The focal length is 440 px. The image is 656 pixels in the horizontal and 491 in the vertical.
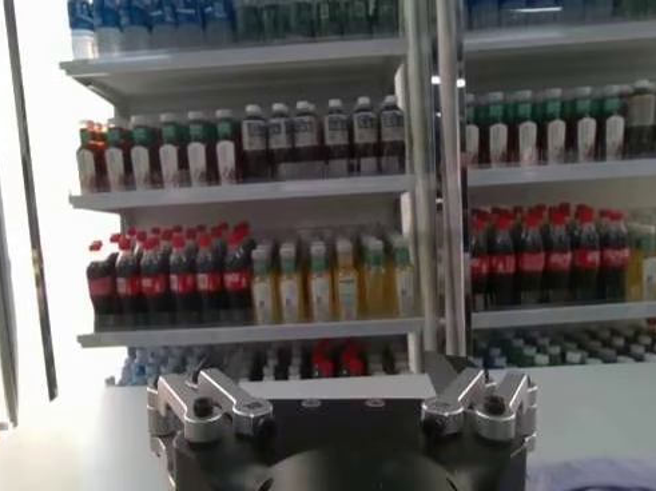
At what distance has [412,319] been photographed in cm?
111.6

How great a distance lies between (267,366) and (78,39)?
100.2cm

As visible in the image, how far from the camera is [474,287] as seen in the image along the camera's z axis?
1.142 meters

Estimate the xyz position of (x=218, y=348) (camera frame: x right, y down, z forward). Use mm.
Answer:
(-344, 324, 1358)

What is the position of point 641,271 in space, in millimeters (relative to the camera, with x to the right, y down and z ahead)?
(803, 67, 1144)

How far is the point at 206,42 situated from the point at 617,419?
1163 millimetres

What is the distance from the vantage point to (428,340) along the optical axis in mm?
1115

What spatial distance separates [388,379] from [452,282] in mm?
476

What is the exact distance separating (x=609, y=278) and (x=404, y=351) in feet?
1.891

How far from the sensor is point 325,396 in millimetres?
548

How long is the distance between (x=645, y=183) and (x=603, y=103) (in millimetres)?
529

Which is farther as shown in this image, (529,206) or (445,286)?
(529,206)

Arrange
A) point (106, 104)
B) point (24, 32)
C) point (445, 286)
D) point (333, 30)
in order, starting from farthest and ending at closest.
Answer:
point (24, 32)
point (106, 104)
point (333, 30)
point (445, 286)

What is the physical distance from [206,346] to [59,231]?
89.5 cm

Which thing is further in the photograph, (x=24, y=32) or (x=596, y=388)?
(x=24, y=32)

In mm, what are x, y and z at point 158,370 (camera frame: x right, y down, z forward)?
(-501, 368, 1268)

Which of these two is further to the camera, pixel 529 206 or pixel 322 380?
pixel 529 206

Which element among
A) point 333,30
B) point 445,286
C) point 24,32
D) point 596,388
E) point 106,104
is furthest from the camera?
point 24,32

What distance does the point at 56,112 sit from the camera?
167.6 centimetres

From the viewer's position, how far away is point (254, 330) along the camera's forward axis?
1105 millimetres

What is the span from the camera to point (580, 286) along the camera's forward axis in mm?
1157

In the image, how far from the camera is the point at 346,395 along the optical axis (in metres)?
0.549

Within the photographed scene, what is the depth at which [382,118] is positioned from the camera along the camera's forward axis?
113.6 centimetres
